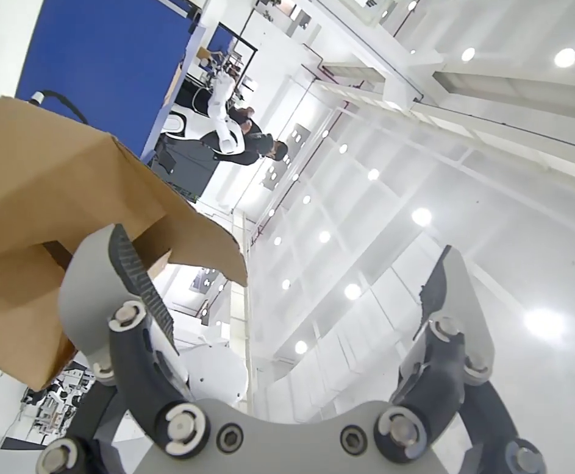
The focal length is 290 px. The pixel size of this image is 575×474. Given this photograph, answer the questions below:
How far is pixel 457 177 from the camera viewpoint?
5.101 meters

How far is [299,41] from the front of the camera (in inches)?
292.81

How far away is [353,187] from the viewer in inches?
274.95

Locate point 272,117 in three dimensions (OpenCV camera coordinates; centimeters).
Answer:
(-41.5, -339.8, 828.2)

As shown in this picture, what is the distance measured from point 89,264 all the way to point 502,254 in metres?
5.051

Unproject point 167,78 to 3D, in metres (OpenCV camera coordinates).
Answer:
(-0.393, -0.519, 0.940)

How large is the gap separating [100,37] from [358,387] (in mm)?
5666

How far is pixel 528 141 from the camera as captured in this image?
355.0cm

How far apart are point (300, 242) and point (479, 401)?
756.3cm

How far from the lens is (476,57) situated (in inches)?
184.17

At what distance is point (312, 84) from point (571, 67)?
596.6 centimetres

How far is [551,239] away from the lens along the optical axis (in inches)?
143.22

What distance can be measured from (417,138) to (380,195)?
1460mm

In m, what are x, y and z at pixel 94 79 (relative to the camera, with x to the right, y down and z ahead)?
(-0.614, -0.500, 0.896)

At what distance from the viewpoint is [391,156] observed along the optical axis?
6.498 metres

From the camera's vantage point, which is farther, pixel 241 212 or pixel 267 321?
pixel 241 212

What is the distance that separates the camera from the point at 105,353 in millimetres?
82

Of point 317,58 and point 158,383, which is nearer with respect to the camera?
point 158,383

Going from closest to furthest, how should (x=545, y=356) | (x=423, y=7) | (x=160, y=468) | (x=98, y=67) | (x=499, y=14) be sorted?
(x=160, y=468) < (x=98, y=67) < (x=545, y=356) < (x=499, y=14) < (x=423, y=7)

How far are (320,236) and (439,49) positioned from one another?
4.562 meters

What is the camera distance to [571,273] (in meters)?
3.324

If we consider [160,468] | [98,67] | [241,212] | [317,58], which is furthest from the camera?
[241,212]

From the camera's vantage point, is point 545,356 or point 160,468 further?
point 545,356
